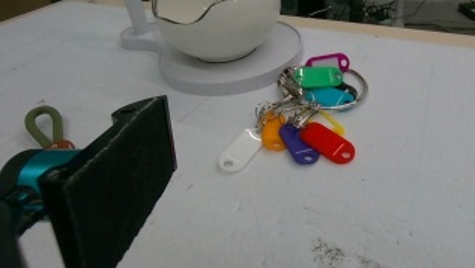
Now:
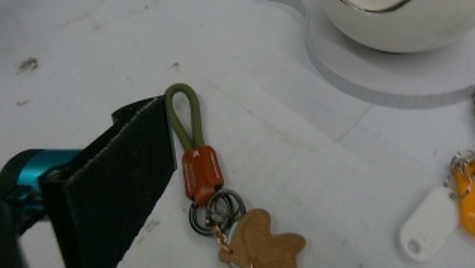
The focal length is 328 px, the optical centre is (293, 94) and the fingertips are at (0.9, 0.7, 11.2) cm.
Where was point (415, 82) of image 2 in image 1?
[237, 74]
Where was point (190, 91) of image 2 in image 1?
[53, 111]
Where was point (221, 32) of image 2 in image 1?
[88, 75]
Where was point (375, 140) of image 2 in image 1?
[208, 115]
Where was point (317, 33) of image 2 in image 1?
[168, 61]
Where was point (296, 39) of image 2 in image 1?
[153, 70]
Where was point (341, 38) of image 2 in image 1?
[186, 59]
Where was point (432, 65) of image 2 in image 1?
[250, 64]
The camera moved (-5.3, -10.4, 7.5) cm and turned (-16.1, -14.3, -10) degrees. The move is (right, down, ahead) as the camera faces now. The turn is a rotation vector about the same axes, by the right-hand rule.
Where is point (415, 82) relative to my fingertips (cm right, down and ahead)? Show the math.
Match in image 1: (237, 74)
Lens distortion: small
With the camera's turn undone = (237, 74) rotated by (16.1, 14.3, 10) degrees = (332, -25)
Parallax in y = -25 − 82 = -107 px
Pixels from centre = -25 − 94 = -119 px
Depth = (focal length × move down − pixels from centre × move ahead) ÷ parallax = (328 × (-10.4) − (-119) × 7.5) ÷ (-107) = (-3411.2 − (-892.5)) ÷ (-107) = -2518.7 ÷ (-107) = 23.5 cm
Right of the camera = (x − centre x) × depth ÷ focal length = (415 − 293) × 23.5 ÷ 328 = 8.7 cm
Down from the camera = (y − centre y) × depth ÷ focal length = (82 − 94) × 23.5 ÷ 328 = -0.9 cm
From the fingertips = (right, down, depth) − fingertips = (8.7, -0.9, 23.5) − (0.9, 0.7, 11.2) = (7.8, -1.6, 12.3) cm
Would closing now pinch that exact spot? no
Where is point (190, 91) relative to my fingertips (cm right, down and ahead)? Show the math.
Match in image 1: (53, 111)
Lens distortion: small
With the camera's turn undone = (53, 111) rotated by (16.1, 14.3, 10) degrees = (163, -10)
Parallax in y = -10 − 91 = -101 px
Pixels from centre = -10 − 94 = -104 px
Depth = (focal length × move down − pixels from centre × move ahead) ÷ parallax = (328 × (-10.4) − (-104) × 7.5) ÷ (-101) = (-3411.2 − (-780)) ÷ (-101) = -2631.2 ÷ (-101) = 26.1 cm
Right of the camera = (x − centre x) × depth ÷ focal length = (190 − 293) × 26.1 ÷ 328 = -8.2 cm
Down from the camera = (y − centre y) × depth ÷ focal length = (91 − 94) × 26.1 ÷ 328 = -0.2 cm
From the fingertips = (right, down, depth) − fingertips = (-8.2, -0.2, 26.1) − (0.9, 0.7, 11.2) = (-9.1, -0.9, 14.9) cm
Would closing now pinch that exact spot? no
